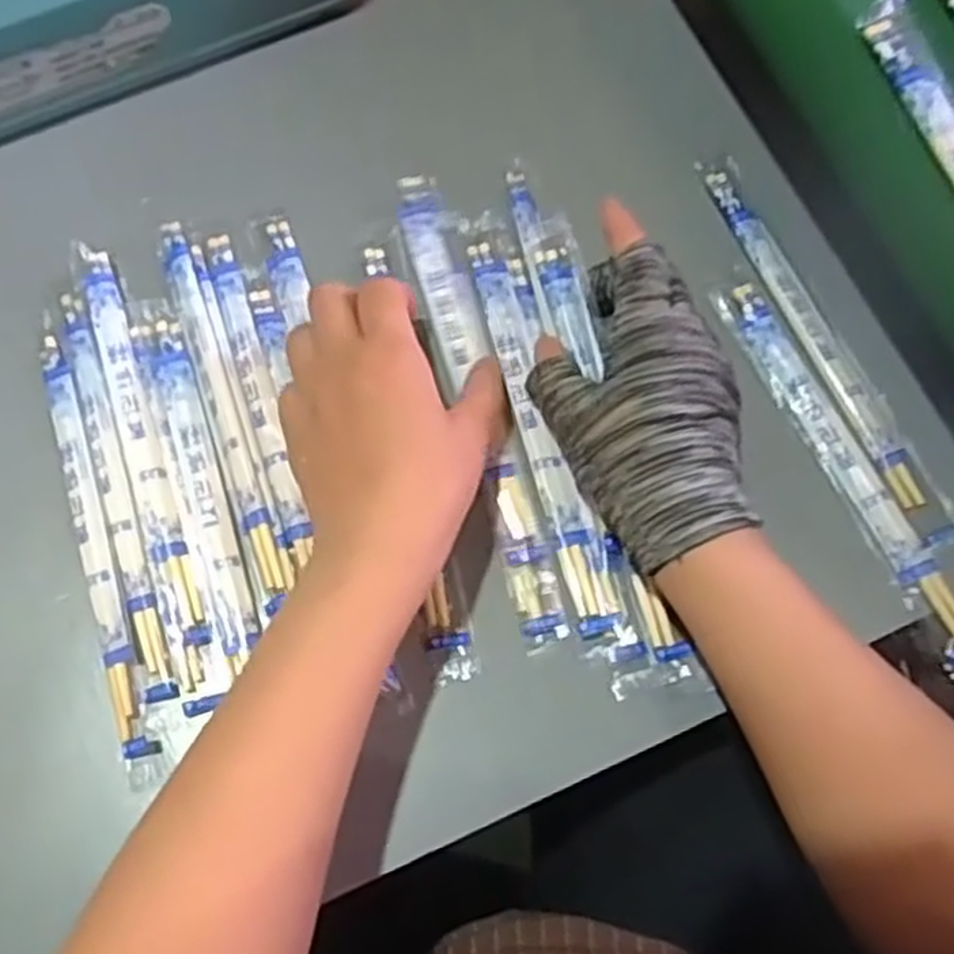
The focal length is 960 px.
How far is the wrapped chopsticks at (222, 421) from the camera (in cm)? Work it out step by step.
Opposite edges: (172, 224), (281, 604)
Actual span ≈ 18.4 cm
Span in pixels = sqrt((281 - 172)^2 + (604 - 224)^2) = 395 px
Depth = focal length * actual span / span in pixels = 960 * 18.4 / 395 = 44.7 cm
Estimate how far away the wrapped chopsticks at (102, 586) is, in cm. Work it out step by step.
Opposite edges: (50, 324), (149, 782)
Actual span ≈ 21.3 cm
Span in pixels = sqrt((149 - 50)^2 + (782 - 324)^2) = 469 px
Depth = focal length * actual span / span in pixels = 960 * 21.3 / 469 = 43.6 cm
